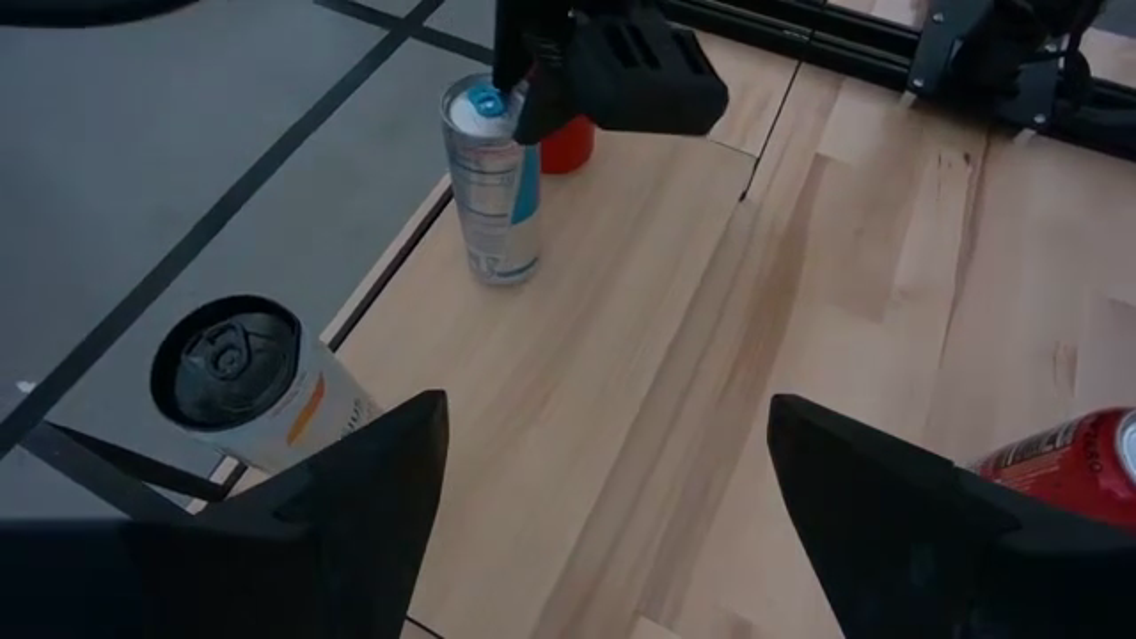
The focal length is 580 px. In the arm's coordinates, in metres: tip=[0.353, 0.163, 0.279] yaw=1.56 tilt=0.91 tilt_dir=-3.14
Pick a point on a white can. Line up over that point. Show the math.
White can: pixel (254, 387)
Where the gripper would land: (597, 605)
Gap right in the image ≈ -0.125 m
Gap up in the image ≈ 0.047 m
Image right, in the arm's axes = (cos(yaw), sin(yaw)) = (cos(1.56), sin(1.56)) = (0.011, 1.000)
Image up, in the arm's axes = (-sin(yaw), cos(yaw)) = (-1.000, 0.011)
Move = gap right × image right + gap up × image up = -0.125 × (0.011, 1.000) + 0.047 × (-1.000, 0.011) = (-0.048, -0.124) m
New position = tip + move = (0.353, 0.163) + (-0.048, -0.124) = (0.305, 0.039) m
Distance to move = √((-0.048)² + (-0.124)²) = 0.133 m
Lined up before the move (within 0.02 m)? 0.133 ≥ 0.02, so no
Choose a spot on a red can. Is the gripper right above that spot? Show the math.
Red can: pixel (1071, 467)
Where the gripper would land: (597, 605)
Gap right in the image ≈ 0.243 m
Gap up in the image ≈ 0.053 m
Image right, in the arm's axes = (cos(yaw), sin(yaw)) = (cos(1.56), sin(1.56)) = (0.011, 1.000)
Image up, in the arm's axes = (-sin(yaw), cos(yaw)) = (-1.000, 0.011)
Move = gap right × image right + gap up × image up = 0.243 × (0.011, 1.000) + 0.053 × (-1.000, 0.011) = (-0.050, 0.244) m
New position = tip + move = (0.353, 0.163) + (-0.050, 0.244) = (0.303, 0.407) m
Distance to move = √((-0.050)² + 0.244²) = 0.249 m
Lined up (within 0.02 m)? 0.249 ≥ 0.02, so no
